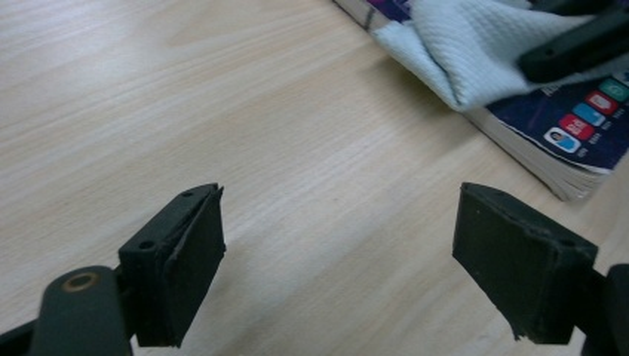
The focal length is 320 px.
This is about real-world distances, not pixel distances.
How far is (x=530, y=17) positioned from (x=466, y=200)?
0.108m

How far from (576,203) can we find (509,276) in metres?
0.104

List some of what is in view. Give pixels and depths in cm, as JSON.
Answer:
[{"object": "cloth", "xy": [475, 51], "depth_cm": 14.1}]

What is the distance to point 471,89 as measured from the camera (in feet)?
0.444

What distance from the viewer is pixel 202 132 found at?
0.456 feet

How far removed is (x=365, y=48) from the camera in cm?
17.5

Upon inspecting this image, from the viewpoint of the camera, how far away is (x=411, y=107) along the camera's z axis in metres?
0.159

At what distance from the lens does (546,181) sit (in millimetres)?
142

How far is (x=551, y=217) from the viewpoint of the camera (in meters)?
0.138

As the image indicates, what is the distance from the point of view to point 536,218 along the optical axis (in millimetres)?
69

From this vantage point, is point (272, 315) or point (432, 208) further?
point (432, 208)

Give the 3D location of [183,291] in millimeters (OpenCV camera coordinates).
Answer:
(-28, 24, 68)

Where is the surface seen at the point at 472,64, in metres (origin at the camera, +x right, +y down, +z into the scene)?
(0.069, -0.049, 0.139)

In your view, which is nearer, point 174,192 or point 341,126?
point 174,192

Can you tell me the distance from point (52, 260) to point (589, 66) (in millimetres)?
226

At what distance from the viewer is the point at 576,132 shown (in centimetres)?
14.6

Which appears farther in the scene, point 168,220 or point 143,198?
point 143,198

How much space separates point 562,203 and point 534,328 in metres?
0.105
